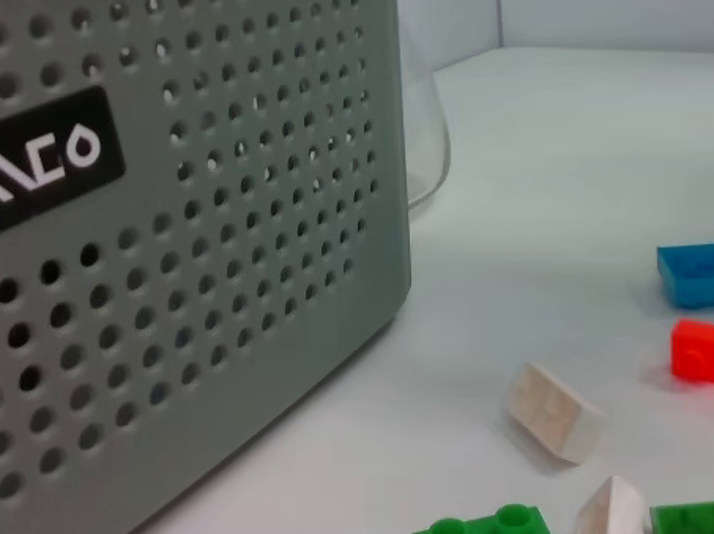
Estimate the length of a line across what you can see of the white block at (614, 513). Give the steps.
Actual size ~ 1.7 cm
Edges: (579, 513), (648, 513)
Size in pixels = 648 - 579 = 69 px
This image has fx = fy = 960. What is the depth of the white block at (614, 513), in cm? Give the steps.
Depth = focal length * actual size / size in pixels = 960 * 1.7 / 69 = 23.7 cm
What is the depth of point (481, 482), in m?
0.26
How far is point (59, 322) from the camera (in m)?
0.21
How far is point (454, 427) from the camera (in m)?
0.29
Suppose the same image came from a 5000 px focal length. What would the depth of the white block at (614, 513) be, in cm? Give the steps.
Depth = focal length * actual size / size in pixels = 5000 * 1.7 / 69 = 123.2 cm
